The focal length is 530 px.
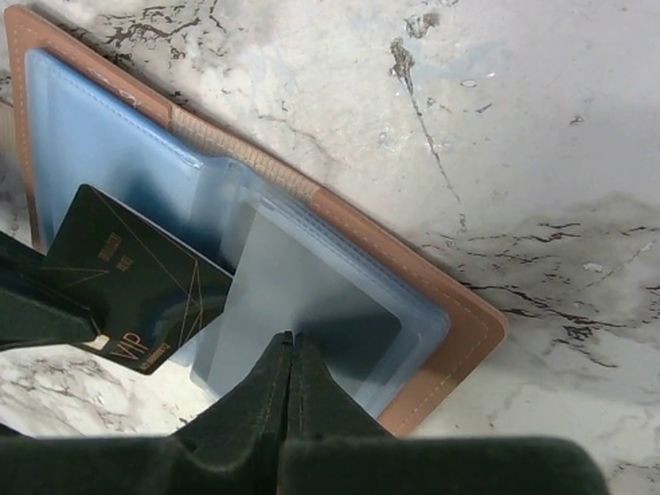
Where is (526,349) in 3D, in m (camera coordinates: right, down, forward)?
(0.049, 0.025, 0.130)

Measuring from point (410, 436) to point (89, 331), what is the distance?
0.375 ft

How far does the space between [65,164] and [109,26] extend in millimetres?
46

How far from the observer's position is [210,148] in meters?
0.14

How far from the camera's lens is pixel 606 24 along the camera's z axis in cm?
9.0

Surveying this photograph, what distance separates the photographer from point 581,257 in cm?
11.2

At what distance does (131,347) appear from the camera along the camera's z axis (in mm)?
189

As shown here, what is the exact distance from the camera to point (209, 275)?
15.2 centimetres

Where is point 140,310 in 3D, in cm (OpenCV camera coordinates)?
(-6.3, 2.1, 17.3)

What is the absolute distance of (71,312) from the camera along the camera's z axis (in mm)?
174

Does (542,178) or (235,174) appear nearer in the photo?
(542,178)

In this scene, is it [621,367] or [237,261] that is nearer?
[621,367]

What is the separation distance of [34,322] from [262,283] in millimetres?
85

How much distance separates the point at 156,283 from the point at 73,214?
0.03 m

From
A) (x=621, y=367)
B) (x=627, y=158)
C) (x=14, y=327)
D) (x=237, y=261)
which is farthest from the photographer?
(x=14, y=327)

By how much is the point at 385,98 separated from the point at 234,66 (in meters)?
0.04

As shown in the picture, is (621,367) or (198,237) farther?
(198,237)

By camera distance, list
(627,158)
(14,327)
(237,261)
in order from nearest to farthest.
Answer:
1. (627,158)
2. (237,261)
3. (14,327)

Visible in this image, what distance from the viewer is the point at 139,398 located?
25.1 cm

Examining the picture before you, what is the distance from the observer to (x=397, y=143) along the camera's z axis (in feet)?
0.39

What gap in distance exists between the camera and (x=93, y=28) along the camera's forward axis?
14.4cm

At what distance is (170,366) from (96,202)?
99 millimetres

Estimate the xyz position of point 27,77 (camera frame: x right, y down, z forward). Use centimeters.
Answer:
(-8.6, -4.8, 14.9)
